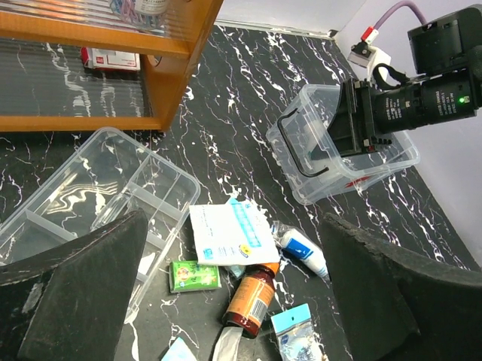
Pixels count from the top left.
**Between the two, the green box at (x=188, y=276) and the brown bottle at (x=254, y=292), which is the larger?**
the brown bottle

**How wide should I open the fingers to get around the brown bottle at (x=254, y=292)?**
roughly 4.1 cm

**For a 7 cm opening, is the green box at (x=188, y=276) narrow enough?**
yes

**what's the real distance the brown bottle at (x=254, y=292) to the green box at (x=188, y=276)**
roughly 8.1 cm

